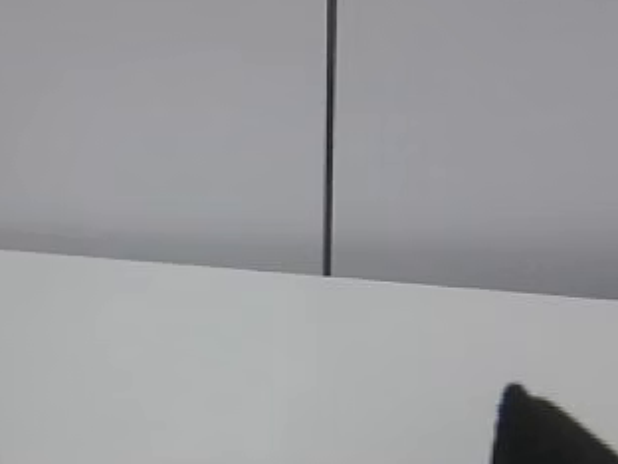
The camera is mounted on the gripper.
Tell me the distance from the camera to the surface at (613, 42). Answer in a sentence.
The surface at (613, 42) appears at a camera distance of 44.0 centimetres.
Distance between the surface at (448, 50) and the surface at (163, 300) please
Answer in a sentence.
The distance from the surface at (448, 50) to the surface at (163, 300) is 18.4 centimetres.
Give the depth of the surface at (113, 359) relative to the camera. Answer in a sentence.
Along the camera's viewing axis, the surface at (113, 359) is 44.9 centimetres out.
